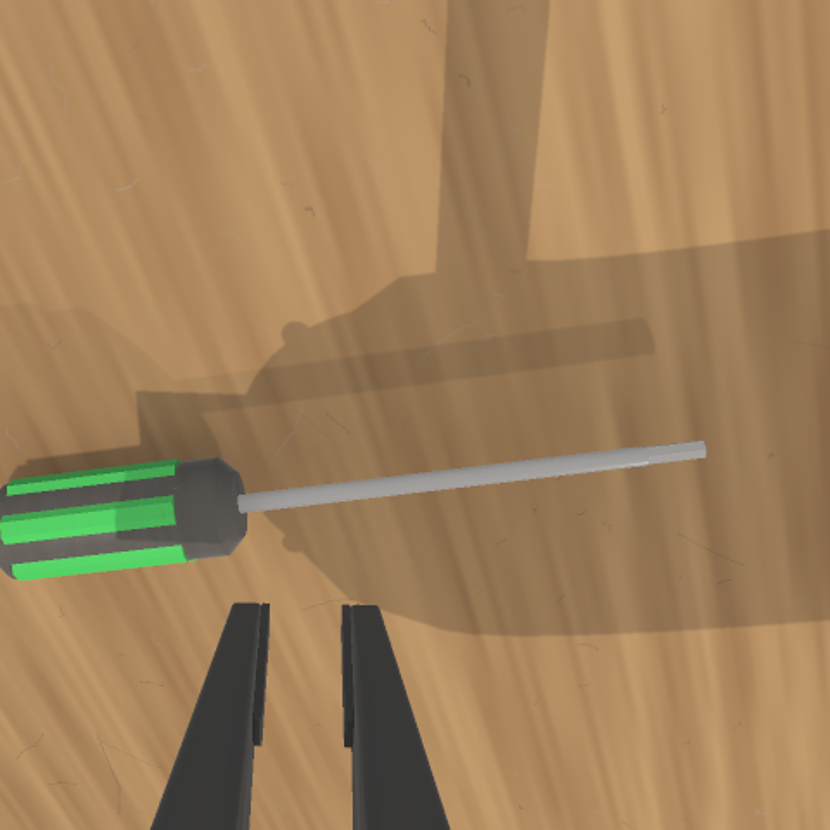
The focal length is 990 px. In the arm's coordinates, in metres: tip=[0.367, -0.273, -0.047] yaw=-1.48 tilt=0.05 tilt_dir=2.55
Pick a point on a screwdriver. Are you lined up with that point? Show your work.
Screwdriver: pixel (208, 507)
Going straight down, the gripper lands at: (318, 423)
Error right in the image ~ -0.019 m
Error up in the image ~ -0.007 m
Image right, in the arm's axes = (cos(yaw), sin(yaw)) = (cos(-1.48), sin(-1.48)) = (0.091, -0.996)
Image up, in the arm's axes = (-sin(yaw), cos(yaw)) = (0.996, 0.091)
Move = error right * image right + error up * image up = -0.019 * (0.091, -0.996) + (-0.007) * (0.996, 0.091) = (-0.009, 0.018) m
New position = tip + move = (0.367, -0.273) + (-0.009, 0.018) = (0.358, -0.255) m
Length of the move = sqrt((-0.009)**2 + 0.018**2) = 0.02012 m
Lined up (within 0.02 m)? 0.02012 >= 0.02, so no
